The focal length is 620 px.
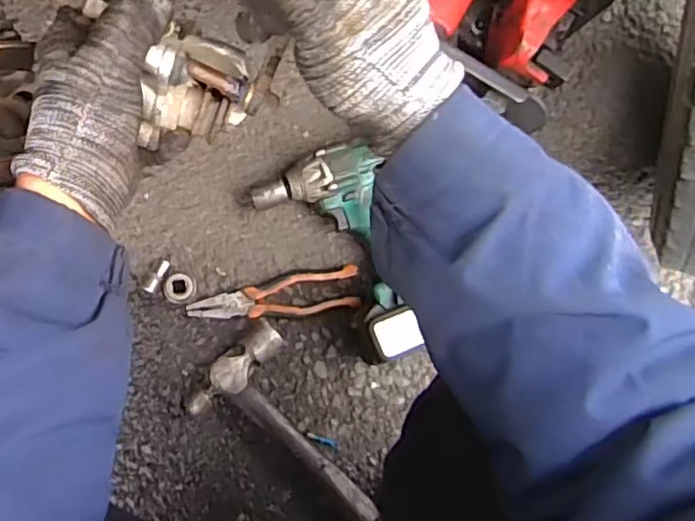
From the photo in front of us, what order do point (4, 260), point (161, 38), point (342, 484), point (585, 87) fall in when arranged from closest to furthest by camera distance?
point (4, 260), point (161, 38), point (342, 484), point (585, 87)

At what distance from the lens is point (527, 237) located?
0.923ft

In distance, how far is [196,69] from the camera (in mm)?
310

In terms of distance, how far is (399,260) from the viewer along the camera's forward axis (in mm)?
301

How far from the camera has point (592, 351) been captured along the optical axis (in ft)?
0.933

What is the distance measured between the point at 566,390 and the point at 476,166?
106mm

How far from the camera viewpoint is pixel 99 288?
0.295 meters

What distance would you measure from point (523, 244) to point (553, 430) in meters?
0.084

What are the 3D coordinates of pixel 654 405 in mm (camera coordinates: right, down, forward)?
(130, 63, 284)

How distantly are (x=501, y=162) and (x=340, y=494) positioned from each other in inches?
20.07

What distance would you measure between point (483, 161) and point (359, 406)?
1.667 ft

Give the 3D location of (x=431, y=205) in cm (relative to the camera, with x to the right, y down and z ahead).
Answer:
(3.7, -2.5, 29.0)

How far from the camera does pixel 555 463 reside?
0.948 ft

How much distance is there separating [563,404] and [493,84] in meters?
0.415

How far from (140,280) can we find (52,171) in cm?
41.9

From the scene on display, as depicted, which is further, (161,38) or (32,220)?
(161,38)

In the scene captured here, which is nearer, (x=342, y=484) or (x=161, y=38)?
(x=161, y=38)

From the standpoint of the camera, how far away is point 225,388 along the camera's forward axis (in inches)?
25.53

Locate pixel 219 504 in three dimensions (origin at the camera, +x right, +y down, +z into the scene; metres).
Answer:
(-0.147, 0.277, 0.680)

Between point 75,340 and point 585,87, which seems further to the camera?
point 585,87

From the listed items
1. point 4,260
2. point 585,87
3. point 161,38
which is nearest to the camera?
point 4,260

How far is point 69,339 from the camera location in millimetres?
262

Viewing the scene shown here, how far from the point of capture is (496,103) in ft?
2.127
